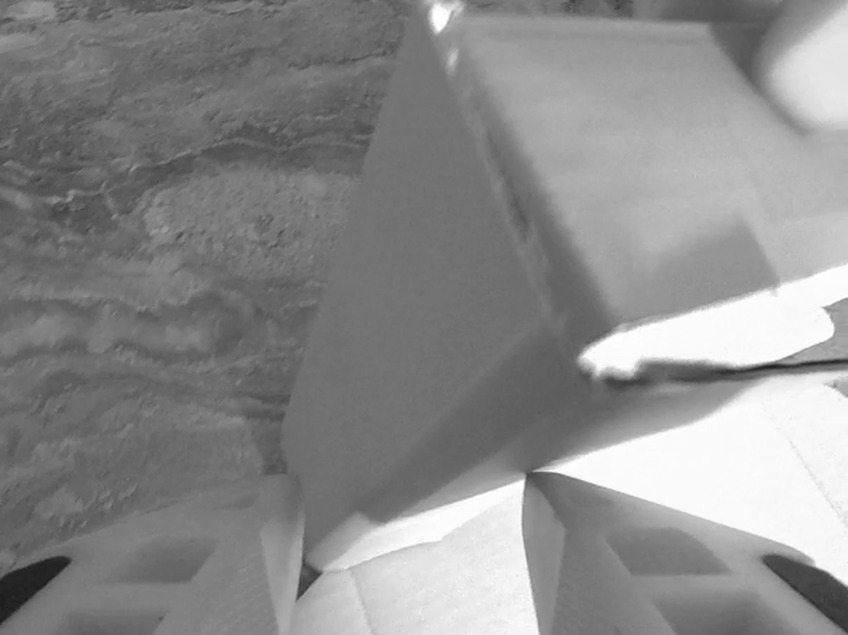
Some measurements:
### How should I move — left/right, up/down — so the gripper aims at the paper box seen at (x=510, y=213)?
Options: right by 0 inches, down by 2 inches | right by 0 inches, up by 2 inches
right by 0 inches, up by 2 inches

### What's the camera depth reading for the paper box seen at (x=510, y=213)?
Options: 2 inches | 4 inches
2 inches

